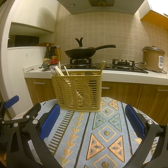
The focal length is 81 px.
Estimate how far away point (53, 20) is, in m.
0.795
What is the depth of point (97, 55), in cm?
98.8
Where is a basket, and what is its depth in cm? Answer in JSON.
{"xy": [77, 89], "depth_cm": 27.0}
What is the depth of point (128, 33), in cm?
82.0
